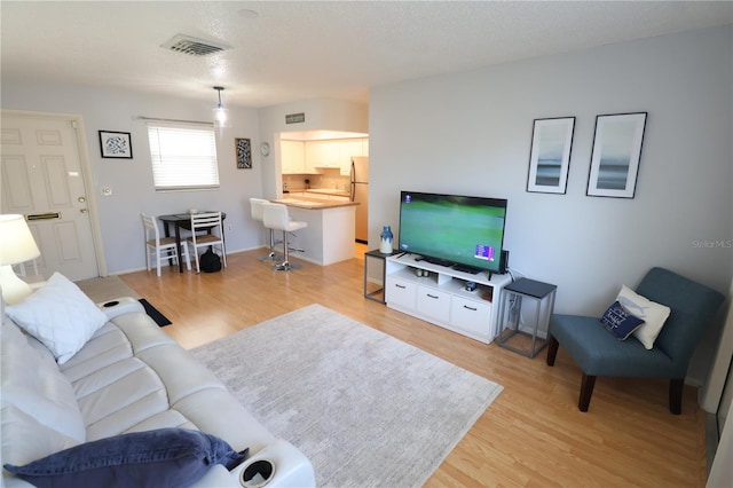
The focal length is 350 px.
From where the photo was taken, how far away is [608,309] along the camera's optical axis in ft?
8.53

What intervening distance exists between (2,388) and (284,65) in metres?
3.03

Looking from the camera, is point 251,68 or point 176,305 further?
point 176,305

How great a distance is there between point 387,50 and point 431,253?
191 cm

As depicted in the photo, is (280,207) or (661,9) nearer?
(661,9)

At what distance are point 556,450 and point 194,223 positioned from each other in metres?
4.77

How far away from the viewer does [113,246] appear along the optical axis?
4852 millimetres

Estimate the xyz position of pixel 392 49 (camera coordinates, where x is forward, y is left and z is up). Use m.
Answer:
(2.79, -0.20, 1.54)

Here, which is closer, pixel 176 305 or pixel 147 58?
pixel 147 58

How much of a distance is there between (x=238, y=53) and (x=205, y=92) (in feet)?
6.77

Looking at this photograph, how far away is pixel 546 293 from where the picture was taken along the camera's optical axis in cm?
286

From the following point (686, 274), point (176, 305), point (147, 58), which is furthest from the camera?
point (176, 305)

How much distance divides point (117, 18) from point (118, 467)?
2564mm

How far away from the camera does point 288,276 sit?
495cm

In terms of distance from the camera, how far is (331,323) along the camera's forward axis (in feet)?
11.6

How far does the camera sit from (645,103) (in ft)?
8.30

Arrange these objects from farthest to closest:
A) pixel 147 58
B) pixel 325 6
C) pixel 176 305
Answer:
pixel 176 305 > pixel 147 58 > pixel 325 6

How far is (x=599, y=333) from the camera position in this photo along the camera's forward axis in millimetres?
2457

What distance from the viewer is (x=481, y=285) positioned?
348cm

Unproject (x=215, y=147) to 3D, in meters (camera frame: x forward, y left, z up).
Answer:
(5.68, 2.43, 1.56)

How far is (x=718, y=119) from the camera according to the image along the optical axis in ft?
7.56

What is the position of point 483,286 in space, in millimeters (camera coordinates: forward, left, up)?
(3451, -1152, -422)

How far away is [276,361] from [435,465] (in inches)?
58.3
